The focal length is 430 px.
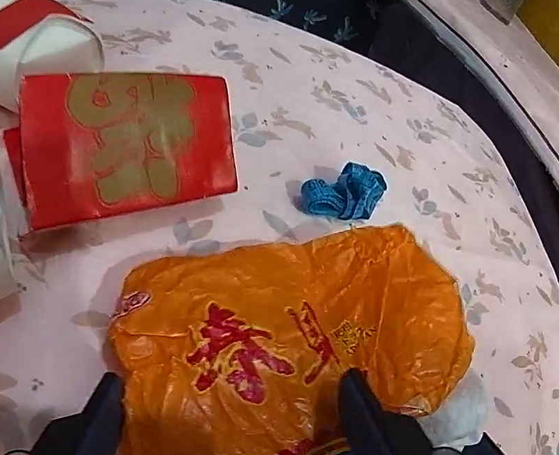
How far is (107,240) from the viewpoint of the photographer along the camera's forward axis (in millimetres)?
159

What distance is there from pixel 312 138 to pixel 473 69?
1.224ft

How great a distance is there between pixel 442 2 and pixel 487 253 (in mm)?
446

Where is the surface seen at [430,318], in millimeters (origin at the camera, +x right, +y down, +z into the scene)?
(56, 32, 148)

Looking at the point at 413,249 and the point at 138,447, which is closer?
the point at 138,447

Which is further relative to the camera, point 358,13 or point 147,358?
point 358,13

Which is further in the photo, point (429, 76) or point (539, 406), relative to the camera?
point (429, 76)

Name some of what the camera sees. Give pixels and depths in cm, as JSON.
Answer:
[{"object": "blue crumpled scrap", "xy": [344, 189], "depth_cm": 21.9}, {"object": "orange plastic bag", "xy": [292, 349], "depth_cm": 12.5}]

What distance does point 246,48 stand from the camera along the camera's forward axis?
0.286 metres

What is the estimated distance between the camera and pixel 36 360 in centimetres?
12.2

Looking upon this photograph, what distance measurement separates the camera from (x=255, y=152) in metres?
0.228

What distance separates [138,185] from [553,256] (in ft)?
2.027

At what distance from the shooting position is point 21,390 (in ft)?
0.373

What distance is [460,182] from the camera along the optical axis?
12.30 inches

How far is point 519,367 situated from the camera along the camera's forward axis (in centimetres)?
22.8

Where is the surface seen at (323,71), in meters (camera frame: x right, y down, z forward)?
(0.036, -0.120, 0.313)

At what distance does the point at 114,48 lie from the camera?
0.747 ft

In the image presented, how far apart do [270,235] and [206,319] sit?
8.3 centimetres
